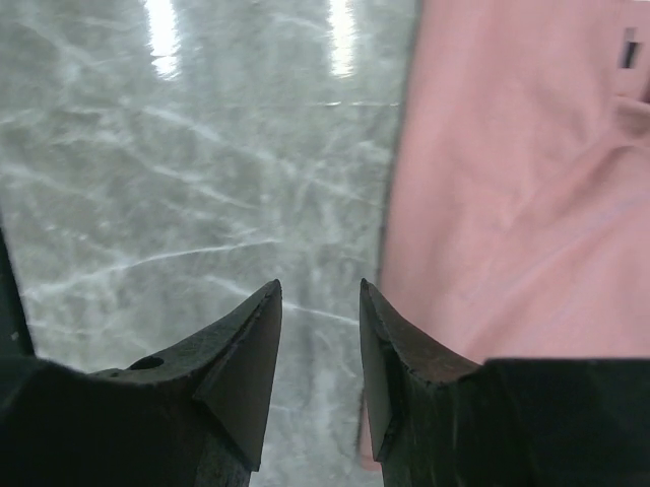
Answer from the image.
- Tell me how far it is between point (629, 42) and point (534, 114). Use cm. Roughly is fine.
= 7
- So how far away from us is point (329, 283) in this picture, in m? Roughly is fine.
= 0.25
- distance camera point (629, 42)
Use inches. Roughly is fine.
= 9
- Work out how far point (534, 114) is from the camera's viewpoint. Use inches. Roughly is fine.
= 9
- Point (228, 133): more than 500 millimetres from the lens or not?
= No
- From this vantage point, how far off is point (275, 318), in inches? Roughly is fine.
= 5
